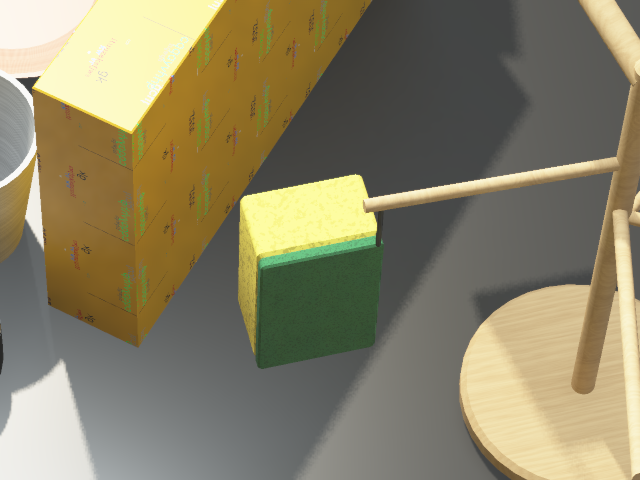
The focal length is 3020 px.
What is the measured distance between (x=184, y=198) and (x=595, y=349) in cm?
21.5

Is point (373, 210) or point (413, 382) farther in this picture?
point (413, 382)

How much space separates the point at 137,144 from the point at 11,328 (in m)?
0.185

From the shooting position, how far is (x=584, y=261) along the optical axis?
156.3 cm

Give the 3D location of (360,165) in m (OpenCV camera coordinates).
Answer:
(0.021, -0.039, 1.592)

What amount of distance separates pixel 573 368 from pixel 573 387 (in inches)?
0.48

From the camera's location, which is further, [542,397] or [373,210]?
[542,397]

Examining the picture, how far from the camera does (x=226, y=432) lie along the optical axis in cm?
149.9

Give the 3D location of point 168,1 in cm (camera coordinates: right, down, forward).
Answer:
(-7.1, -11.2, 141.2)

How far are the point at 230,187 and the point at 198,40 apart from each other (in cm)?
16.6

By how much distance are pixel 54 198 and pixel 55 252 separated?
4.8 centimetres

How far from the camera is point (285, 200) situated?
136.0 cm

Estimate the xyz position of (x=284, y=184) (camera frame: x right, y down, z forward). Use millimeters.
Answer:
(-19, -29, 1584)

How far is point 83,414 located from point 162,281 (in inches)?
3.05

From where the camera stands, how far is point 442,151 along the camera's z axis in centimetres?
159.9

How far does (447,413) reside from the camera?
1.510 metres

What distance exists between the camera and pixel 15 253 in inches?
61.18

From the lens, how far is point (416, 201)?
1.323 metres

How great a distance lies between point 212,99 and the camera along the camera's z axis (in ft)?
4.792

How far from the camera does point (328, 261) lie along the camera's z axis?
4.424 ft
